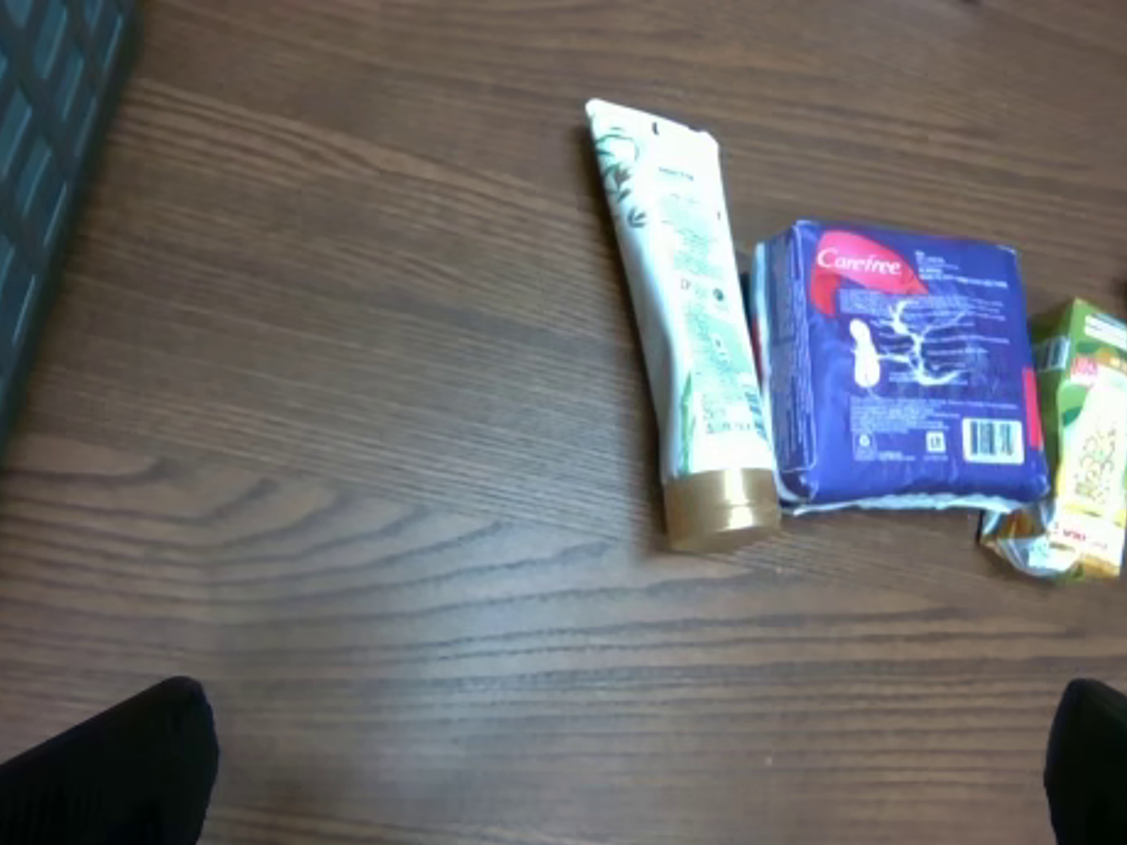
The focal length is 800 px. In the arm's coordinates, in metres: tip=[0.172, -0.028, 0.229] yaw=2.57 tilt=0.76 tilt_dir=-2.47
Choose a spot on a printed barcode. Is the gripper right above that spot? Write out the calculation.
Printed barcode: pixel (993, 437)
Spot straight below the gripper: (442, 669)
Gap right in the image ≈ 0.227 m
Gap up in the image ≈ 0.100 m
Image right, in the arm's axes = (cos(yaw), sin(yaw)) = (cos(2.57), sin(2.57)) = (-0.841, 0.541)
Image up, in the arm's axes = (-sin(yaw), cos(yaw)) = (-0.541, -0.841)
Move = gap right × image right + gap up × image up = 0.227 × (-0.841, 0.541) + 0.100 × (-0.541, -0.841) = (-0.245, 0.039) m
Goal = tip + move = (0.172, -0.028) + (-0.245, 0.039) = (-0.073, 0.011) m
Length of the move = √((-0.245)² + 0.039²) = 0.248 m
Lined up (within 0.02 m)? 0.248 ≥ 0.02, so no
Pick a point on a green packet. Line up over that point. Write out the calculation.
Green packet: pixel (1059, 537)
Spot straight below the gripper: (442, 669)
Gap right in the image ≈ 0.276 m
Gap up in the image ≈ 0.060 m
Image right, in the arm's axes = (cos(yaw), sin(yaw)) = (cos(2.57), sin(2.57)) = (-0.841, 0.541)
Image up, in the arm's axes = (-sin(yaw), cos(yaw)) = (-0.541, -0.841)
Move = gap right × image right + gap up × image up = 0.276 × (-0.841, 0.541) + 0.060 × (-0.541, -0.841) = (-0.265, 0.099) m
Goal = tip + move = (0.172, -0.028) + (-0.265, 0.099) = (-0.093, 0.071) m
Length of the move = √((-0.265)² + 0.099²) = 0.283 m
Lined up to begin with (within 0.02 m)? 0.283 ≥ 0.02, so no
